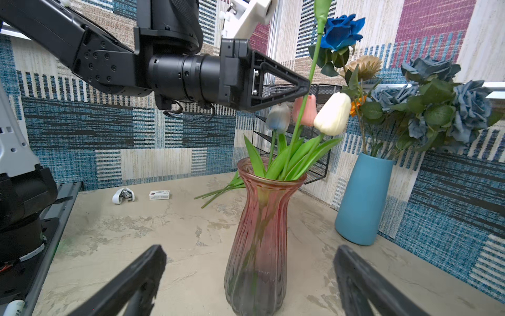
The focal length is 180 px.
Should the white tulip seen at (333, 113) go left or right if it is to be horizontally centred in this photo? left
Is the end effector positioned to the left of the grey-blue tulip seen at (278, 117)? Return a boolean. true
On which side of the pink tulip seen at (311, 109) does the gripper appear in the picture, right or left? left
